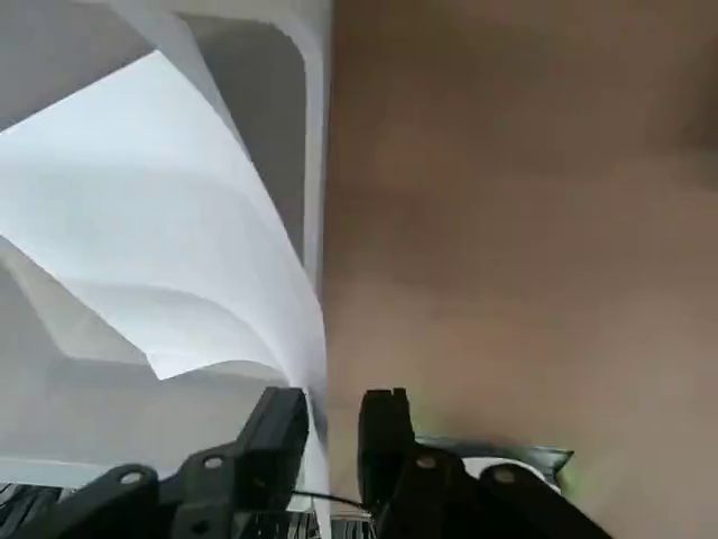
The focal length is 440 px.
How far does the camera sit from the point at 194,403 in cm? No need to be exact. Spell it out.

Thirty-seven centimetres.

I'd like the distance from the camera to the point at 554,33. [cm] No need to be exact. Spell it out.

Nineteen centimetres.

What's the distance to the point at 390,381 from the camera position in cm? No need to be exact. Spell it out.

Thirty-eight centimetres.

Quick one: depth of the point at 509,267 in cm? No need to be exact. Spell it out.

Twenty-eight centimetres.

